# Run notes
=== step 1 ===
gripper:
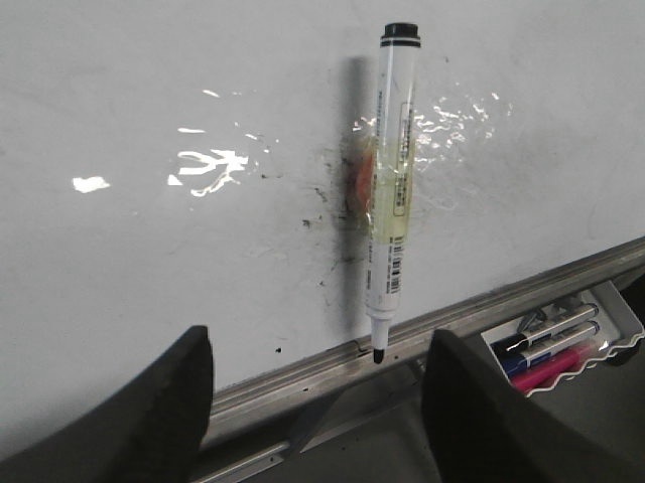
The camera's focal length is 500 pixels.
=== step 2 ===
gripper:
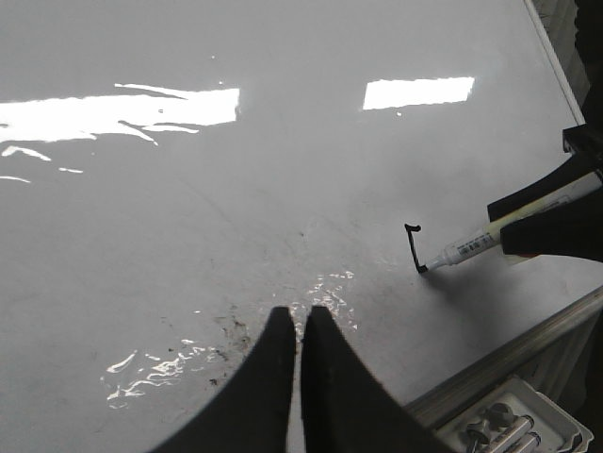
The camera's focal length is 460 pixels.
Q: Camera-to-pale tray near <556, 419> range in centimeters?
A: 51.9 cm or so.
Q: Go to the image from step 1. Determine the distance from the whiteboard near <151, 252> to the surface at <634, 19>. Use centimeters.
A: About 31.3 cm, straight-line.
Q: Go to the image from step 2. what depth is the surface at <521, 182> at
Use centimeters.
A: About 46.6 cm.
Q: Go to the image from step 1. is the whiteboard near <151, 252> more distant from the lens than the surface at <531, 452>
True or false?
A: True.
